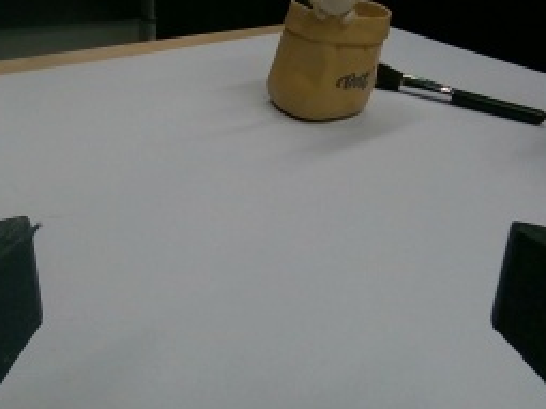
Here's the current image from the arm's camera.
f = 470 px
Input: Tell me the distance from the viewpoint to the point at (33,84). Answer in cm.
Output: about 35.8 centimeters
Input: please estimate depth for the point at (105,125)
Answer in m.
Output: about 0.316 meters
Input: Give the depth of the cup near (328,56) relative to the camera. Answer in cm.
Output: about 33.6 centimeters
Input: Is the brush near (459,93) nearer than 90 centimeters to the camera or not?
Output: yes
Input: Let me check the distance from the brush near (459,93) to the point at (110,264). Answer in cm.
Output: about 34.6 centimeters
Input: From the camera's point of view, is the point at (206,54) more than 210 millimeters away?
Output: yes
